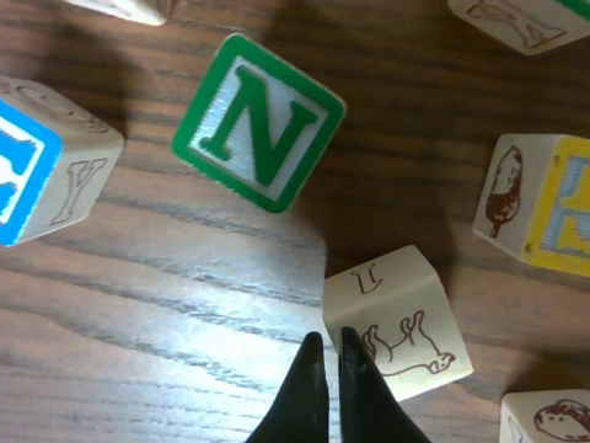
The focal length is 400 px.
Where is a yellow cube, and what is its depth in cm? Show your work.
Pixel: (577, 197)
Edges: (562, 270), (589, 140)
Apparent size = sqrt((589 - 562)^2 + (270 - 140)^2) = 133 px
True size: about 3.0 cm
Distance from the camera = focal length * true size / apparent size = 400 * 3.0 / 133 = 9.0 cm
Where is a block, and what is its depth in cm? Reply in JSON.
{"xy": [25, 151], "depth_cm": 8.7}
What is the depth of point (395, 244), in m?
0.123
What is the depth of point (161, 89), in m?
0.114
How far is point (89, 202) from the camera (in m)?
0.115
